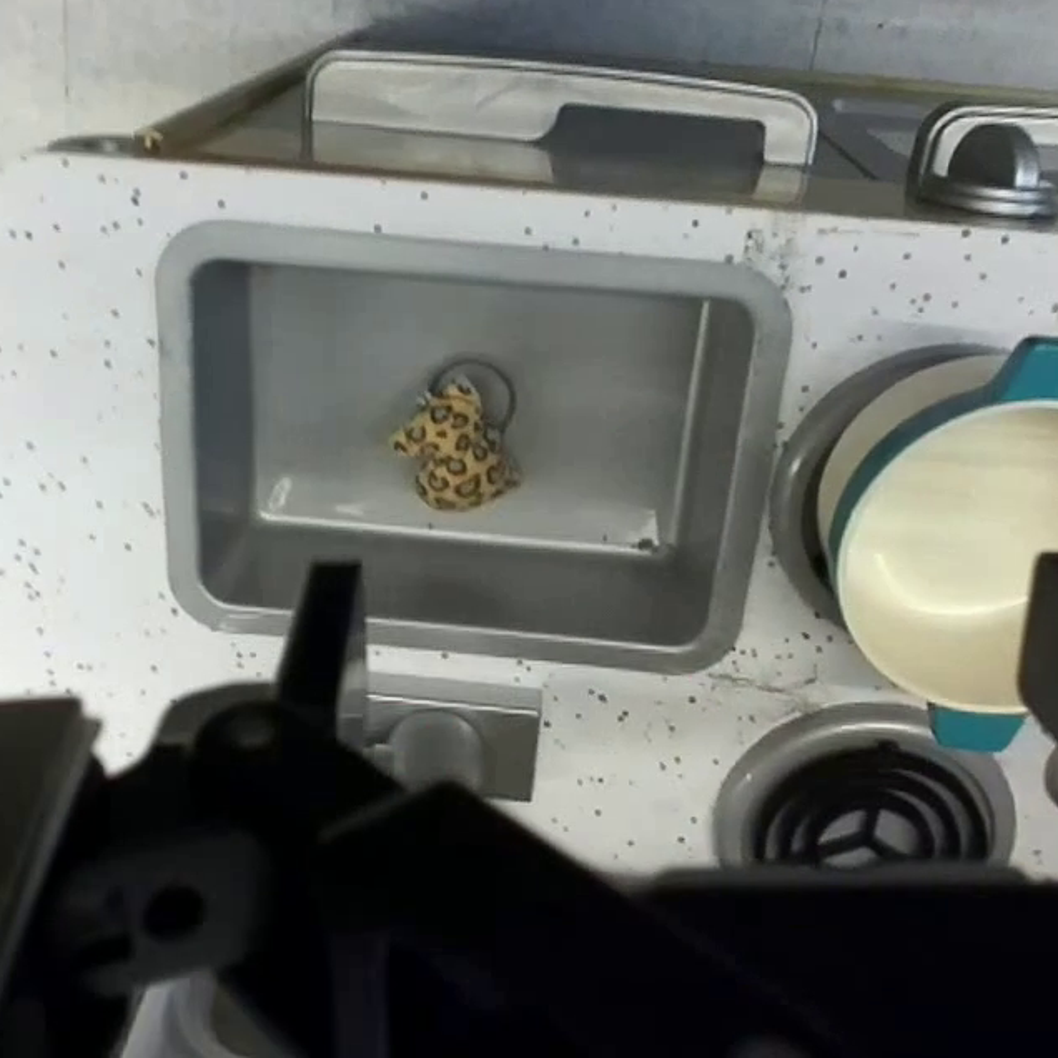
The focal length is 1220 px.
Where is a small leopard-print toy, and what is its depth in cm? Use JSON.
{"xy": [448, 436], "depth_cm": 60.2}
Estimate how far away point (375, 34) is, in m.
1.03
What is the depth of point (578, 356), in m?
0.59
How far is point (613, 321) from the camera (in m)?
0.59
